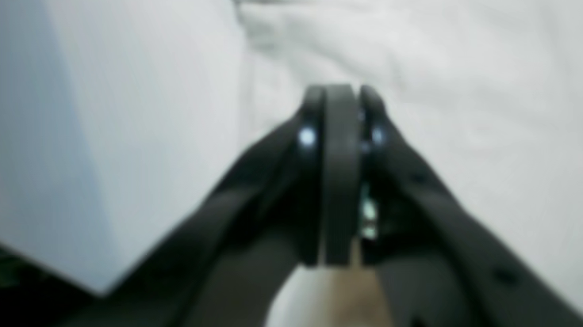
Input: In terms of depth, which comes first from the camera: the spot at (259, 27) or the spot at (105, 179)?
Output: The spot at (259, 27)
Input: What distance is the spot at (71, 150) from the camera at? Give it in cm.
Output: Approximately 23.6 cm
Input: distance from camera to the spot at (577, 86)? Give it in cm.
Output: Approximately 14.0 cm
